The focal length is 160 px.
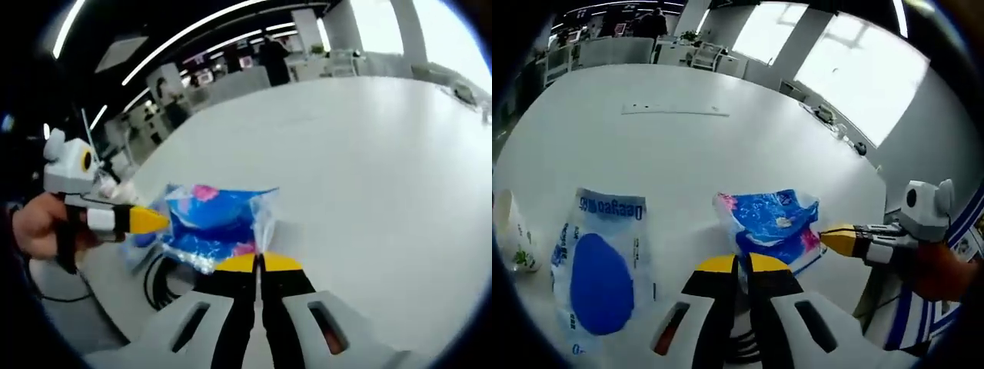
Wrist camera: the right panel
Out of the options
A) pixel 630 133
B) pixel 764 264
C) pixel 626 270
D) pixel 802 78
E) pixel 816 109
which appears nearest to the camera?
pixel 764 264

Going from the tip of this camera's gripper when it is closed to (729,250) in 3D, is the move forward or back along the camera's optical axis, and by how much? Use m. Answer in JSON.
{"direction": "forward", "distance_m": 0.064}

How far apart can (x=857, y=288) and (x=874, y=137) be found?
7.390ft

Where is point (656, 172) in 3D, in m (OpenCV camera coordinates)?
(-0.126, -0.015, 0.215)

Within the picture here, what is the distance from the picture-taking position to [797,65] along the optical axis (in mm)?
2181

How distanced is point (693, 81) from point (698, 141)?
446 mm

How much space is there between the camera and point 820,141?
0.701 metres

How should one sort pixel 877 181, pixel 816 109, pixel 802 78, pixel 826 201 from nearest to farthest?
1. pixel 826 201
2. pixel 877 181
3. pixel 816 109
4. pixel 802 78

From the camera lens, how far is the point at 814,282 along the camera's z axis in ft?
0.652

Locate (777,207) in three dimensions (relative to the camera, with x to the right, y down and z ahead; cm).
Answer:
(4.1, 2.9, 18.6)

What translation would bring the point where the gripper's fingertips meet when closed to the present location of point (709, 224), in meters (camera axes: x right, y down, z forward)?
(-0.041, 0.002, 0.077)

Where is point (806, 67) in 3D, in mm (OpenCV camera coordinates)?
(1088, -1952, 2091)

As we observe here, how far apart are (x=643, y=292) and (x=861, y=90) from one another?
8.847ft

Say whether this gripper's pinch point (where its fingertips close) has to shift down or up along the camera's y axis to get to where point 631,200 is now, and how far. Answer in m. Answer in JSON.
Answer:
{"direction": "up", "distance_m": 0.032}

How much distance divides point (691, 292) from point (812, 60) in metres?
3.093

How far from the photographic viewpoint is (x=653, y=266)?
131 mm

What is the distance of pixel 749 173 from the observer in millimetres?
301

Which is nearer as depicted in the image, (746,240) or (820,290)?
(746,240)

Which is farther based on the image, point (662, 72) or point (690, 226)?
point (662, 72)

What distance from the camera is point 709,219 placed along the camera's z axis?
0.674 ft

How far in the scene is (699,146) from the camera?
29.5cm

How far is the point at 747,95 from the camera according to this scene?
686 mm

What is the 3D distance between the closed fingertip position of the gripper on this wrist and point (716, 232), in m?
0.080

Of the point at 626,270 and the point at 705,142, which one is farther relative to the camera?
the point at 705,142

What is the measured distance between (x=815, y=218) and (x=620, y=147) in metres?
0.312

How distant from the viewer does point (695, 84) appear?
53.5 centimetres

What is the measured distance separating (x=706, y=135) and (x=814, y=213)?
0.258m
